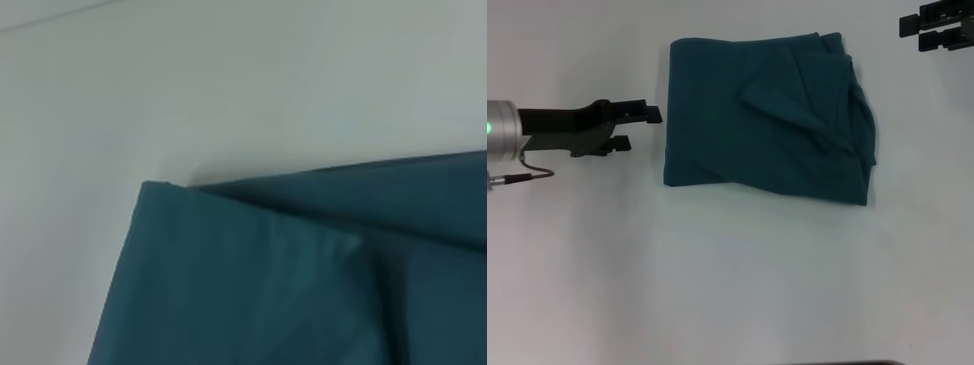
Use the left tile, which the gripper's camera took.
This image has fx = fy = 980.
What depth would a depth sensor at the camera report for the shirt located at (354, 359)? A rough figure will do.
approximately 40 cm
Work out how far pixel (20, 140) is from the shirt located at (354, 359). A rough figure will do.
approximately 32 cm
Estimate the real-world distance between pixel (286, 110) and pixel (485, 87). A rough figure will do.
approximately 11 cm
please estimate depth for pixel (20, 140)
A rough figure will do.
approximately 63 cm
